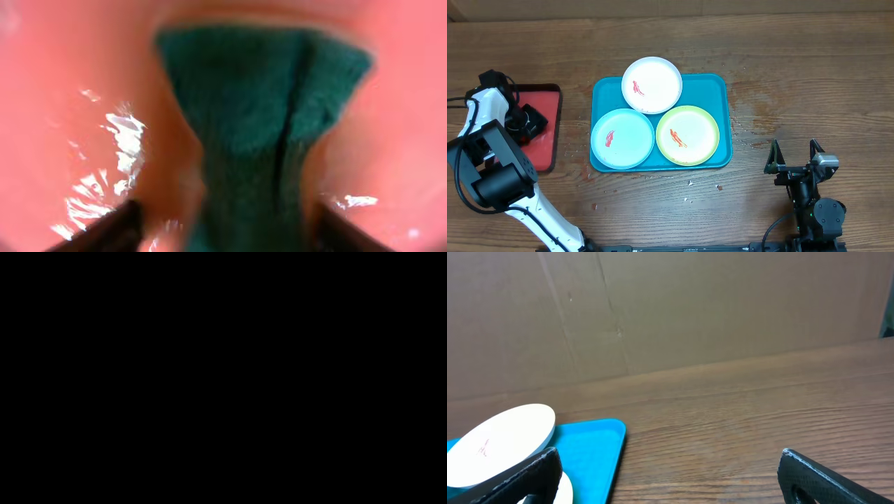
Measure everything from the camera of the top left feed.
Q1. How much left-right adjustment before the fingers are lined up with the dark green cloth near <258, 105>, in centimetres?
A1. Best guess: 1.2 centimetres to the right.

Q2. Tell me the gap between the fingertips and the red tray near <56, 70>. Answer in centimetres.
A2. About 7.6 centimetres from the red tray near <56, 70>.

